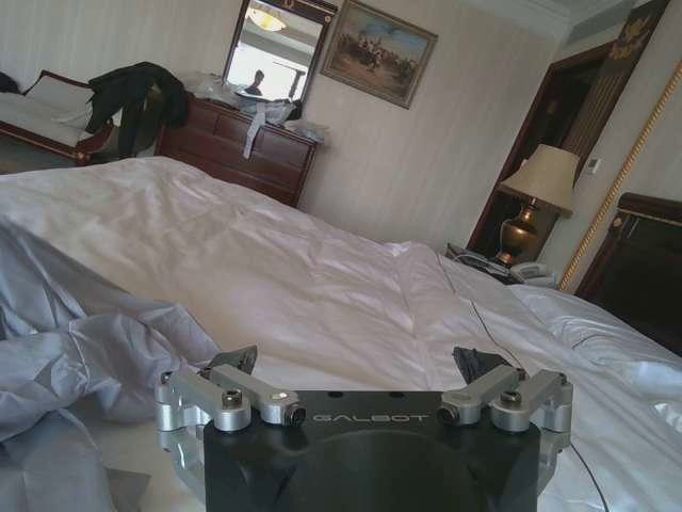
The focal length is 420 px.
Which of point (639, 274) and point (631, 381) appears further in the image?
point (639, 274)

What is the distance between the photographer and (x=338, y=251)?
143.1 cm

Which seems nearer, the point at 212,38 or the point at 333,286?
the point at 333,286

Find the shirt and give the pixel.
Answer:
(74,341)

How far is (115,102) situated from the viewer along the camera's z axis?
9.152 feet

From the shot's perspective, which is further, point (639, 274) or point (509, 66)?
point (509, 66)

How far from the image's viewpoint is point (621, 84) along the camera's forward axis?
7.786 ft

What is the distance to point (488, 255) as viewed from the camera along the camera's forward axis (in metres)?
3.75

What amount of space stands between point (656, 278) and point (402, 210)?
2.31 metres

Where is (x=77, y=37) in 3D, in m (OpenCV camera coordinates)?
(-2.146, -1.834, 3.435)

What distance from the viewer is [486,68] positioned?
3.45 metres

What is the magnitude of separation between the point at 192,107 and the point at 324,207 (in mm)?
1363

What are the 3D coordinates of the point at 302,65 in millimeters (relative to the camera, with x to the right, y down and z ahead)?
(-276, -1592, 3428)

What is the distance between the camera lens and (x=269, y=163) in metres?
3.21

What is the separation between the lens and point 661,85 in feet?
6.81

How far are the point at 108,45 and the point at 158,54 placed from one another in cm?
42.1

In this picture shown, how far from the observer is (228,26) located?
338.8 cm

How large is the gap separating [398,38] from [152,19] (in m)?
2.02
